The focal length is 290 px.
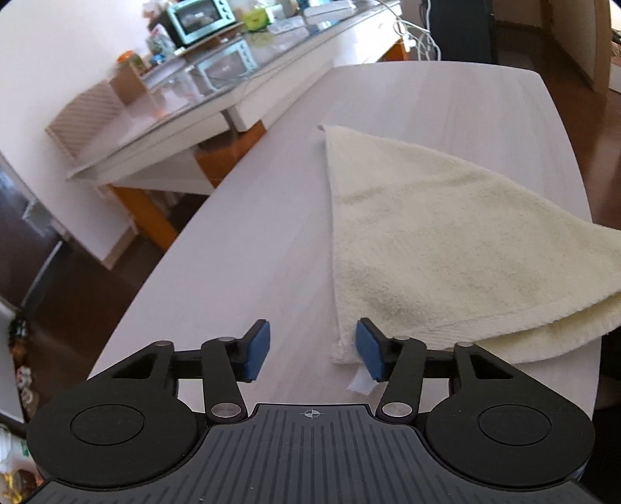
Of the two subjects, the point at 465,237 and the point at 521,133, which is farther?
the point at 521,133

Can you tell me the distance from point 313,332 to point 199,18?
1930 mm

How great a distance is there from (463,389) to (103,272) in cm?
203.2

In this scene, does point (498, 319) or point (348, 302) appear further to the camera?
point (348, 302)

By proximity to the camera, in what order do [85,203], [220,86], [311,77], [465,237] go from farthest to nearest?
[85,203]
[311,77]
[220,86]
[465,237]

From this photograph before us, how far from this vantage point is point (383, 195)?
22.4 cm

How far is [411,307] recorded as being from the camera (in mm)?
153

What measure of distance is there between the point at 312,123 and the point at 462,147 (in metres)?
0.200

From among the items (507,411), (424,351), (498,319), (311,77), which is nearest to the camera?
(507,411)

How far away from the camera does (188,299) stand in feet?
0.779

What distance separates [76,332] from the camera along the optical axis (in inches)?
51.24

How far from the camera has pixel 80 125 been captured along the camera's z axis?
98.9 cm

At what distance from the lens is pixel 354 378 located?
0.155 m

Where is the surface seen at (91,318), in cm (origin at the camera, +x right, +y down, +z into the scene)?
(-128.5, 37.3, 131.6)

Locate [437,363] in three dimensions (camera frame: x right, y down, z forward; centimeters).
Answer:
(4.3, 3.6, 8.6)

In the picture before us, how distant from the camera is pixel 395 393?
6.7cm

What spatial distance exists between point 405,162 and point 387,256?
10.2 centimetres

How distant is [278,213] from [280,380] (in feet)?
0.499

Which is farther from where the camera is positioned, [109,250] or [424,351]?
[109,250]

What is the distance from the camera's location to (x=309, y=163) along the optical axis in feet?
0.985

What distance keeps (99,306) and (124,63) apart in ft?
4.647

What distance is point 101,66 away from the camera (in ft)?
3.435

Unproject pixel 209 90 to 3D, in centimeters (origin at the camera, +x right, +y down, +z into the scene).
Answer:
(-13.5, -21.9, 32.3)
